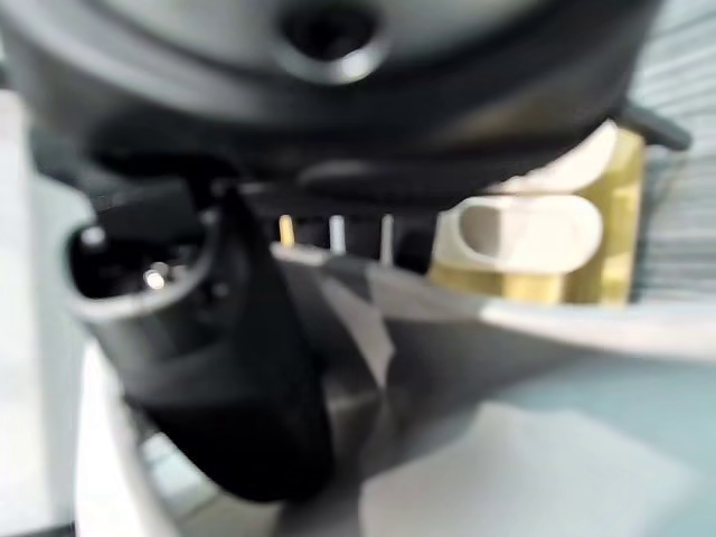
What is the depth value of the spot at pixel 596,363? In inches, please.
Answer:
4
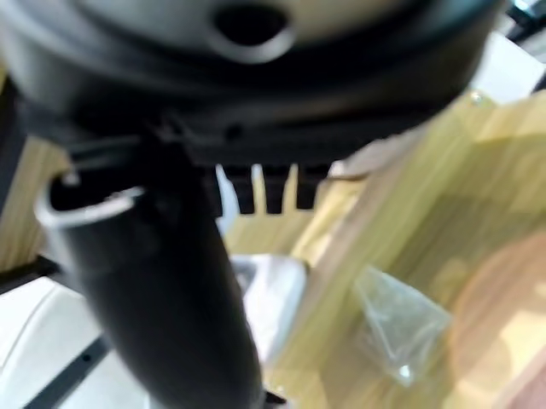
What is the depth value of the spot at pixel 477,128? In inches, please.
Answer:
9
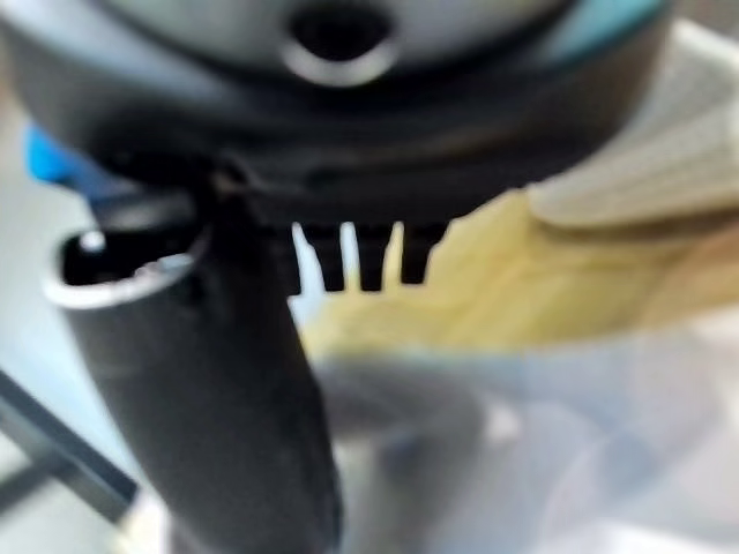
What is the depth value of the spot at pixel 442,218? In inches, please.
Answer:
3
